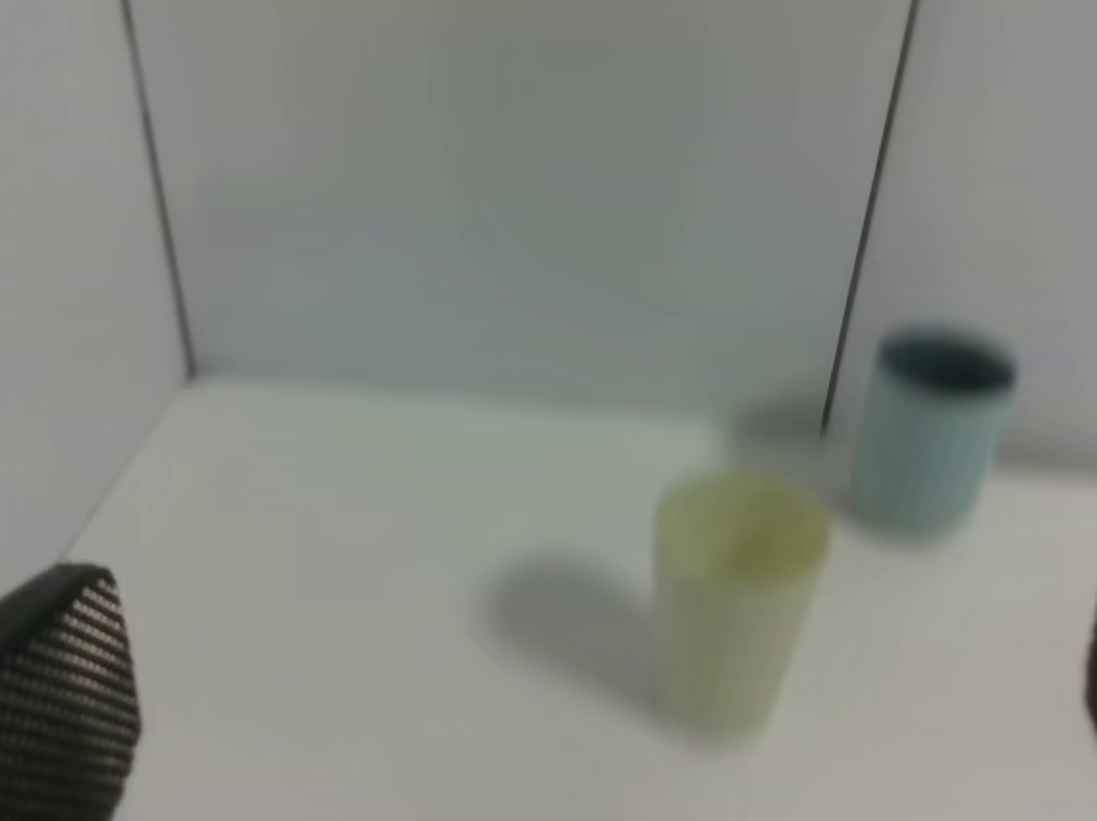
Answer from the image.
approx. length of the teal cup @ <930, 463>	11.1 centimeters.
